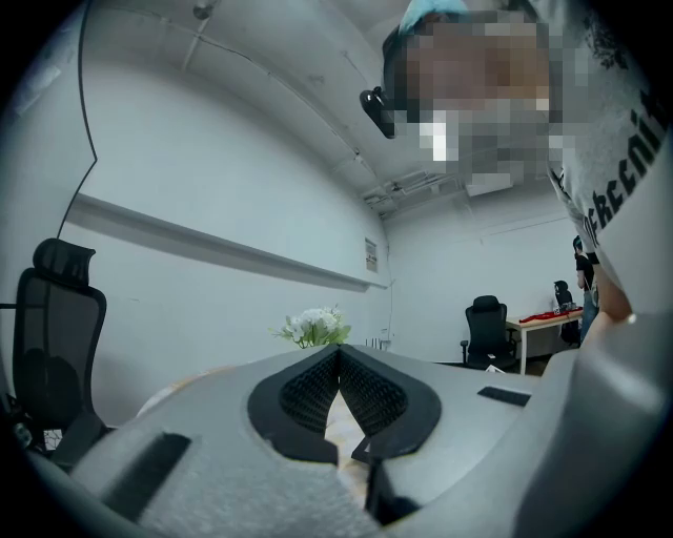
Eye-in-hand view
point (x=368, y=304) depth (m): 2.4
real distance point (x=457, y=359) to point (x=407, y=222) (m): 2.7
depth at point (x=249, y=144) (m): 1.2
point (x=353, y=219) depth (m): 2.4
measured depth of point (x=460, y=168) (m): 1.9
